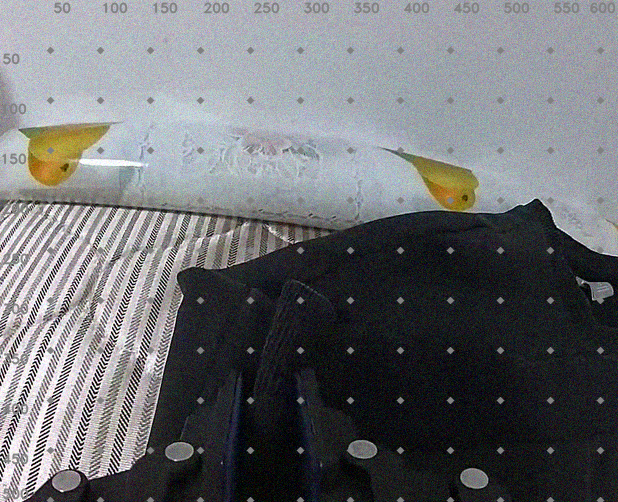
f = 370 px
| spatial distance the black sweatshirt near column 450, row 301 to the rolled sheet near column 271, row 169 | 11.6 cm |
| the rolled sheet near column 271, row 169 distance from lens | 19.8 cm |
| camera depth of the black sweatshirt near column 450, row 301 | 16.4 cm |
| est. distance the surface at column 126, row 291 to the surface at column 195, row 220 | 6.4 cm |
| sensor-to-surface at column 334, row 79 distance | 21.7 cm |
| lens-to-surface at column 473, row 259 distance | 17.5 cm |
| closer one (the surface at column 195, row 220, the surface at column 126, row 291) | the surface at column 126, row 291 |
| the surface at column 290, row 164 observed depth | 20.1 cm |
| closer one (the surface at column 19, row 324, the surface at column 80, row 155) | the surface at column 19, row 324 |
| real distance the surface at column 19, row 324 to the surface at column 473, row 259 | 22.6 cm |
